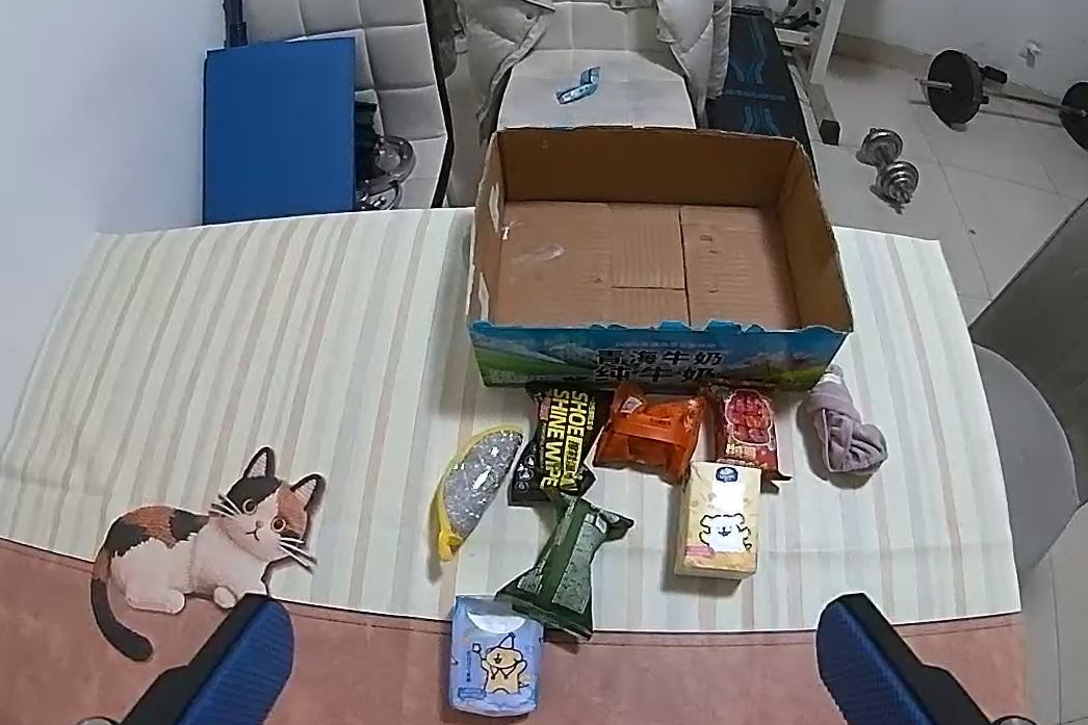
If one person said the red packet @ column 750, row 428 is left of the yellow-edged pouch and another said the yellow-edged pouch is left of the red packet @ column 750, row 428, which claim would be wrong, the first claim or the second claim?

the first claim

In a mirror-image copy of the picture, is the red packet @ column 750, row 428 farther right than the yellow-edged pouch?

no

